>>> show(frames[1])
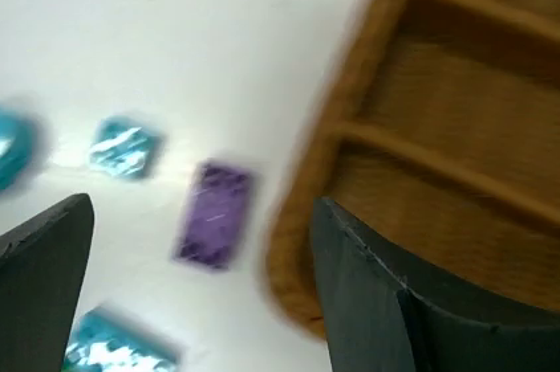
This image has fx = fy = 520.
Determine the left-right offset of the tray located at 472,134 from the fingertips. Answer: Best guess: 0.158 m right.
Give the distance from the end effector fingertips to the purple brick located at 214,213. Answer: Looks like 0.163 m.
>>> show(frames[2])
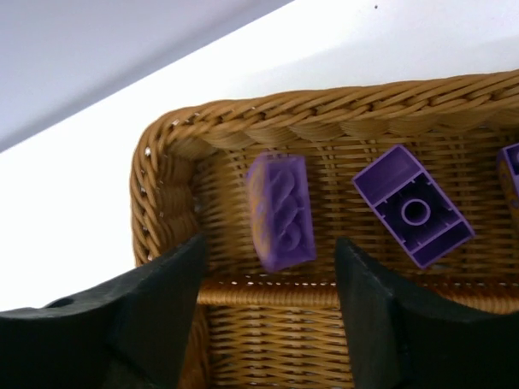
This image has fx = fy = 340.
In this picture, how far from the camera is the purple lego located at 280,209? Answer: 0.194 m from the camera.
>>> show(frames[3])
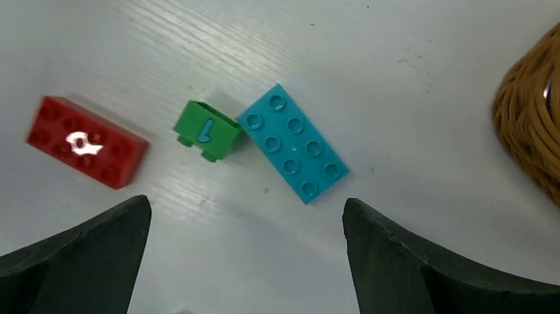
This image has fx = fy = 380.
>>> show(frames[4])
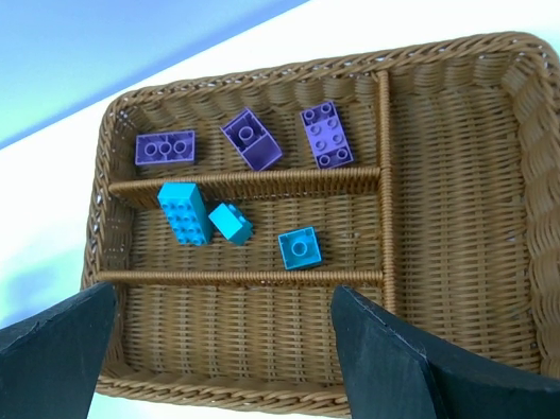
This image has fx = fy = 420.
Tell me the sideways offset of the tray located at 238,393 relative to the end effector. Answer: Probably 0.007 m right.
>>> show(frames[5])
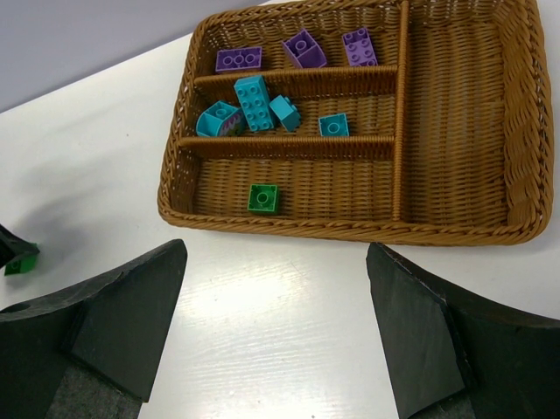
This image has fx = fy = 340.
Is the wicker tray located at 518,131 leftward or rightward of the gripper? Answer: Right.
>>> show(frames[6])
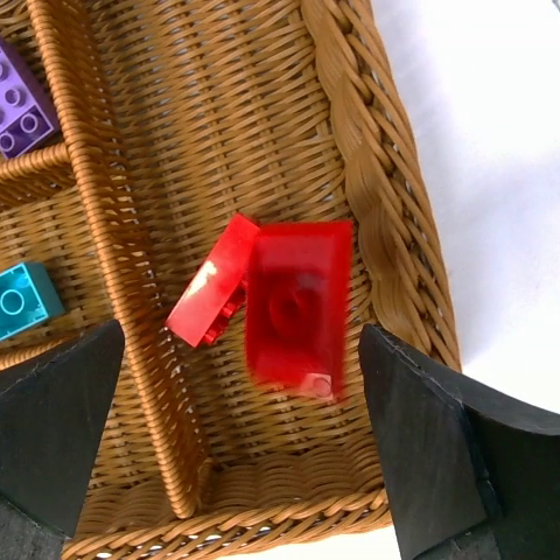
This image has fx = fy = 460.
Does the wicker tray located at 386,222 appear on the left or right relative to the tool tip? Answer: From what I can see, right.
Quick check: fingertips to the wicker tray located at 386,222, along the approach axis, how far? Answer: 0.054 m.
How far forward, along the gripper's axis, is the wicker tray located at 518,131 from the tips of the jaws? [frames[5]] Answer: Approximately 0.193 m.
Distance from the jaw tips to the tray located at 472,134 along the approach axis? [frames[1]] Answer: Close to 0.124 m.
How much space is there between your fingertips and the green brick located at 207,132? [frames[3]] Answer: Something like 0.065 m.
